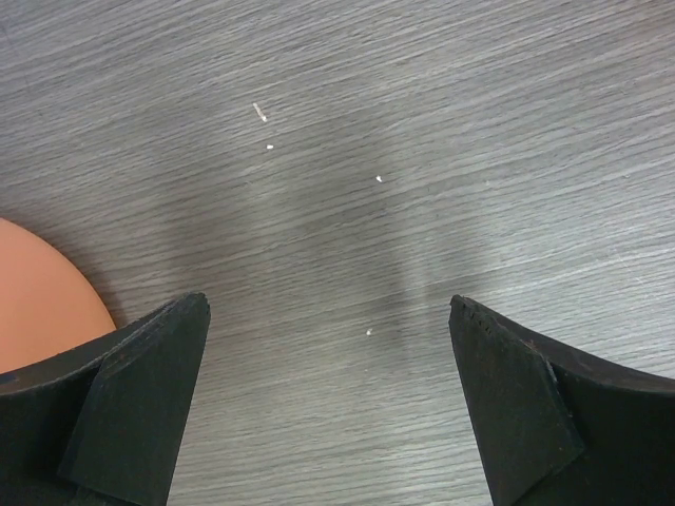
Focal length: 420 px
Prompt: is the camera less than 13 in away from the point at (207, 147)
Response: Yes.

Prompt: If I drew a straight line from the point at (207, 147) to the point at (436, 20), how long would it be? Use a full sentence.
Response: As the crow flies, the point at (207, 147) to the point at (436, 20) is 4.9 in.

Prompt: what depth is the point at (506, 27) at
Use a full sentence.
Response: The point at (506, 27) appears at a camera distance of 7.2 in.

Prompt: How far does the camera sit from the point at (507, 62)? Use a full sentence.
Response: Measured from the camera, the point at (507, 62) is 7.2 in away.

Prompt: Can you tell me which is farther away, the point at (108, 417) or the point at (436, 20)? Use a full sentence.
Response: Of the point at (108, 417) and the point at (436, 20), the one sitting further away is the point at (436, 20).

